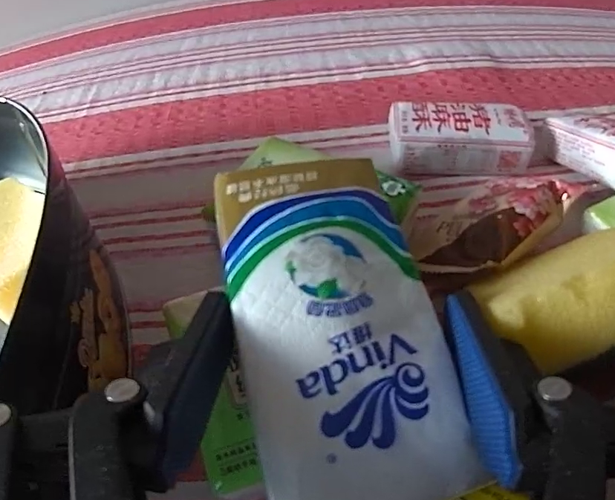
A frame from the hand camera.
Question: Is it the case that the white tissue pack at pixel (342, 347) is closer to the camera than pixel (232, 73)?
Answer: yes

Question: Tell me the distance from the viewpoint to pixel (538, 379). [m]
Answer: approximately 0.079 metres

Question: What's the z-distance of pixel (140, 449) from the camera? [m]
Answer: approximately 0.071 metres

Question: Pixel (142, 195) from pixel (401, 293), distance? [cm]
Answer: approximately 14.2 centimetres

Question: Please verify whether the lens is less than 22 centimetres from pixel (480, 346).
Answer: yes

